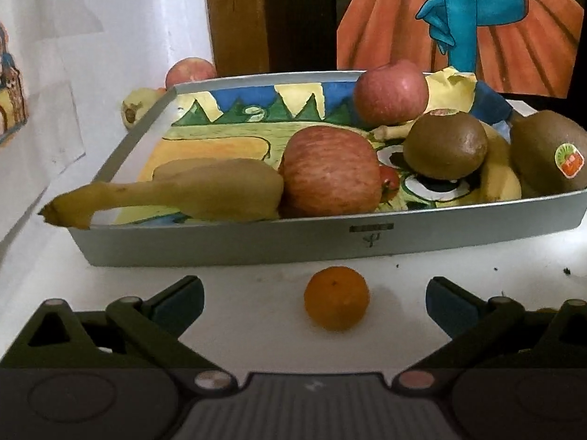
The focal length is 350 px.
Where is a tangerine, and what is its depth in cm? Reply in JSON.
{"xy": [336, 296], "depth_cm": 15.4}
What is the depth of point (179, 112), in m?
0.37
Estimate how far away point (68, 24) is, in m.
0.22
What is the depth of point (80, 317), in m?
0.08
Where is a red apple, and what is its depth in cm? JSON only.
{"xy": [391, 95], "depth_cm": 28.6}
